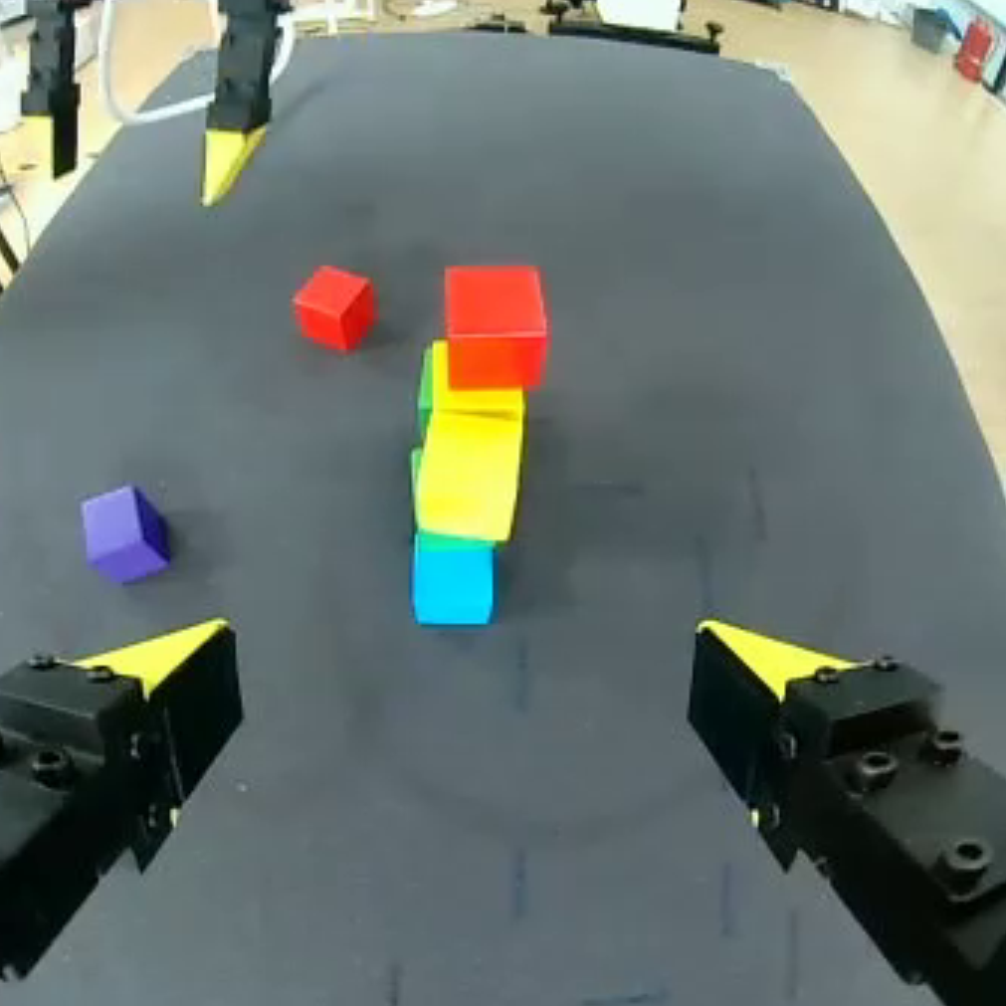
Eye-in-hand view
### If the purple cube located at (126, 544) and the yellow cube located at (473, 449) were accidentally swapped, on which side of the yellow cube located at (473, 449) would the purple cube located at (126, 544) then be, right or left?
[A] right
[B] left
A

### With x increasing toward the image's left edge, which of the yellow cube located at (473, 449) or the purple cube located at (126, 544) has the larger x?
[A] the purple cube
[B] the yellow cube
A

